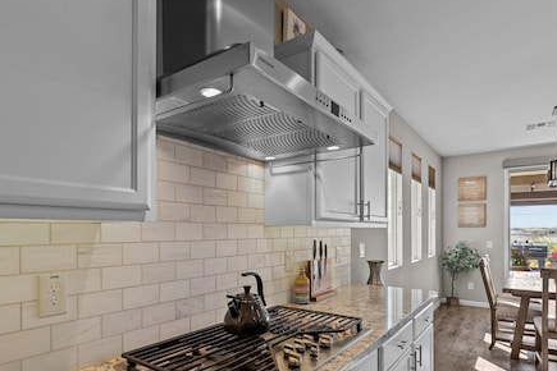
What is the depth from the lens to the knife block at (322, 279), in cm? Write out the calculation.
Edge pixels: (317, 258), (321, 299)
Physical span across the line of sight ≈ 25.1 cm
Span in pixels = √((321 - 317)² + (299 - 258)²) = 41 px
Focal length ≈ 370 px
Depth = focal length · physical span / span in pixels = 370 · 25.1 / 41 = 226.5 cm
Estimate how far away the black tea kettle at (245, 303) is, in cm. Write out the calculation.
Edge pixels: (247, 271), (247, 335)
Physical span across the line of sight ≈ 24.1 cm
Span in pixels = 335 - 271 = 64 px
Depth = focal length · physical span / span in pixels = 370 · 24.1 / 64 = 139.3 cm
